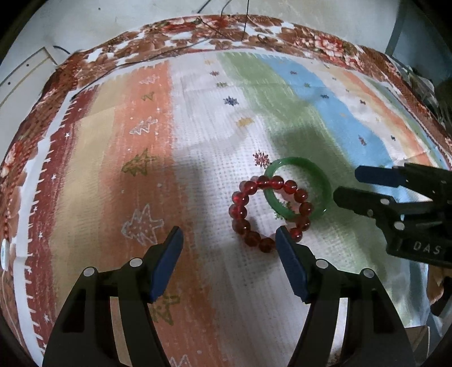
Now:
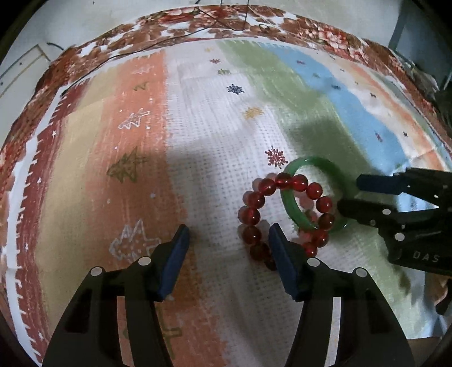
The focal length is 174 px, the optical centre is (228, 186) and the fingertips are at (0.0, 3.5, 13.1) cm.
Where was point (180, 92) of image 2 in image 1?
[183, 103]
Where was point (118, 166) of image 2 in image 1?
[131, 164]
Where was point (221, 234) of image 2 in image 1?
[215, 218]
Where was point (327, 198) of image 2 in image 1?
[304, 191]
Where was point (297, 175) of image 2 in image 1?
[275, 176]
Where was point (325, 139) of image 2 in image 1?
[308, 143]
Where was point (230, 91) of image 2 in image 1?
[226, 102]
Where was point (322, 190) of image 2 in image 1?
[300, 185]
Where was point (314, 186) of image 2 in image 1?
[290, 183]
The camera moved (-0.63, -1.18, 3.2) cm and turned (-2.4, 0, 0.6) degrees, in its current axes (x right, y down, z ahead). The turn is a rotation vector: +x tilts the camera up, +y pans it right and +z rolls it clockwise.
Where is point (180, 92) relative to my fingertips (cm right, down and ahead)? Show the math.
In image 1: (183, 103)
Lens distortion: too large to triangulate
Depth: about 19.1 cm
Right of the camera: about -6.1 cm
Down from the camera: about -11.9 cm
Offset = (right, down, depth) - fingertips = (-6.1, -11.9, 19.1) - (0.0, 3.5, 13.1) = (-6.1, -15.4, 6.0) cm
If I closed now, would that point be between the fingertips? no
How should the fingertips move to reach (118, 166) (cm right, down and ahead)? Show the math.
In image 1: (131, 164)
Lens distortion: too large to triangulate
Depth: about 13.5 cm
Right of the camera: about -10.1 cm
Down from the camera: about -1.8 cm
Offset = (right, down, depth) - fingertips = (-10.1, -1.8, 13.5) - (0.0, 3.5, 13.1) = (-10.1, -5.3, 0.4) cm
If I closed now, would that point be between the fingertips? no
